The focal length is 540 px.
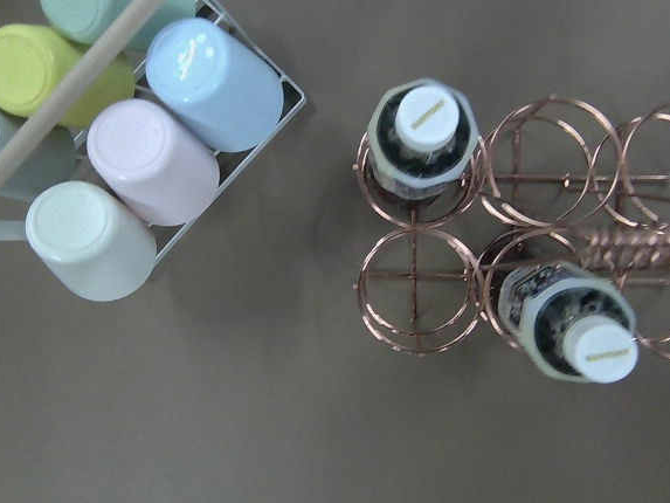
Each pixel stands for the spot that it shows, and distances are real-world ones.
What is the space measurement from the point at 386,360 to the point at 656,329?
0.25 meters

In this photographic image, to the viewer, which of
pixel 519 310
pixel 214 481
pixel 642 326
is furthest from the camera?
pixel 214 481

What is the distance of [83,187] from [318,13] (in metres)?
0.30

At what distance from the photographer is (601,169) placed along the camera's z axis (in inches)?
19.41

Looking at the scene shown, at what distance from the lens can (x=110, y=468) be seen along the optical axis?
53.1 cm

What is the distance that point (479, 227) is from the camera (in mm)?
503

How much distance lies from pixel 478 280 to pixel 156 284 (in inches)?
11.81

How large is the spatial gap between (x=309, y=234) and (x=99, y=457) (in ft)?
0.97

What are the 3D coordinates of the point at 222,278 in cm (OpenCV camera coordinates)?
(-10.7, 2.6, 52.2)

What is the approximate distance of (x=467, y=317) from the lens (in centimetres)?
50.8

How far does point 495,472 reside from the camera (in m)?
0.52

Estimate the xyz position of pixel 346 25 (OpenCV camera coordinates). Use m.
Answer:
(0.011, -0.213, 0.511)

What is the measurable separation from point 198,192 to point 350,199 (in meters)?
0.19

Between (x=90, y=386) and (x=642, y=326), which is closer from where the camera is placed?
(x=642, y=326)

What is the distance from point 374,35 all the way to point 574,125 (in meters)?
0.20

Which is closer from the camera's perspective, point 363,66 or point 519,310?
point 519,310

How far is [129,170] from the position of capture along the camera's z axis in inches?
12.45

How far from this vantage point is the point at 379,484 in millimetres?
524

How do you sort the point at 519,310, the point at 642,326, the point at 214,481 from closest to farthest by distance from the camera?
the point at 519,310 → the point at 642,326 → the point at 214,481

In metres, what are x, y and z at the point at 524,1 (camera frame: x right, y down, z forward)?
(0.177, -0.234, 0.504)

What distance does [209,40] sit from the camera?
1.053 ft

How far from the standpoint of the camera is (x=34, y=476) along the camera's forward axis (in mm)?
534

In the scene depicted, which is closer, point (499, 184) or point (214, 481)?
point (499, 184)
